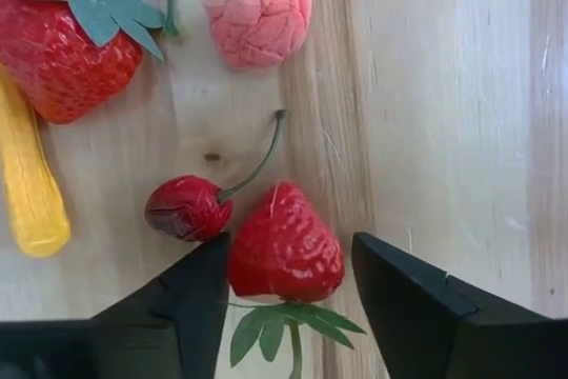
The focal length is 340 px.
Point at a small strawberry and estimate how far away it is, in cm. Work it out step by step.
Position in the image: (286, 258)
Edge pixels: (230, 282), (342, 278)
Size in pixels = sqrt((342 - 230)^2 + (282 - 278)^2) = 112 px
True size ≈ 3.0 cm
Depth = focal length * true size / size in pixels = 340 * 3.0 / 112 = 9.1 cm
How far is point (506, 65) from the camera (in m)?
0.108
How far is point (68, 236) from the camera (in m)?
0.101
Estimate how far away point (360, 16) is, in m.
0.103
